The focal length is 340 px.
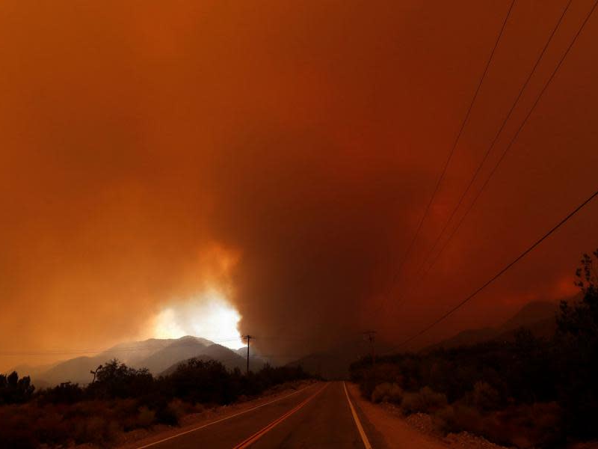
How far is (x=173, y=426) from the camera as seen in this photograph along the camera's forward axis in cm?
1781

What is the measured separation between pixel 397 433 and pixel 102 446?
12371 millimetres

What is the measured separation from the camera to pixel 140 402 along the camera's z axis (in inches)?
901

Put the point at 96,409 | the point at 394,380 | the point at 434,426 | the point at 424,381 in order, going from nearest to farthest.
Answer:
the point at 434,426 < the point at 96,409 < the point at 424,381 < the point at 394,380

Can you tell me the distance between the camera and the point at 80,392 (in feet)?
98.8

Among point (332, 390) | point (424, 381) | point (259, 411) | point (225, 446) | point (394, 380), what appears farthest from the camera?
point (332, 390)

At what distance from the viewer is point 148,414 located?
58.4 ft

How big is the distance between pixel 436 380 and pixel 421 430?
13725 mm

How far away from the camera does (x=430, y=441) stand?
44.3 feet

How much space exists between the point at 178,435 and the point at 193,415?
31.5 feet

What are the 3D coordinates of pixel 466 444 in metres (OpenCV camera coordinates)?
(6.09, 8.12, 12.94)

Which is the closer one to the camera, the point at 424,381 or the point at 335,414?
the point at 335,414

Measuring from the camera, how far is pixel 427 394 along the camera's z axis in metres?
22.2

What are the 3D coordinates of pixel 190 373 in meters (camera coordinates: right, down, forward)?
(-11.22, 15.37, 33.46)

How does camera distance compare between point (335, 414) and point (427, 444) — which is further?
point (335, 414)

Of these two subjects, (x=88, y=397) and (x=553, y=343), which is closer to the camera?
(x=553, y=343)

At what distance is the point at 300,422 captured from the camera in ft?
59.4

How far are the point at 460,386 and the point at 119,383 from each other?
31.4 meters

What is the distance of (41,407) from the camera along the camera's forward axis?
23.3m

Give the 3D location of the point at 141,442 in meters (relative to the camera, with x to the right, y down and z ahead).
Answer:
(-6.42, 8.86, 13.03)

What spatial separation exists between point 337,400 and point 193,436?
78.3 feet

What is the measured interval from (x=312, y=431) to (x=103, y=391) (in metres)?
26.3

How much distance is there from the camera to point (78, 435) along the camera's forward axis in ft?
44.8
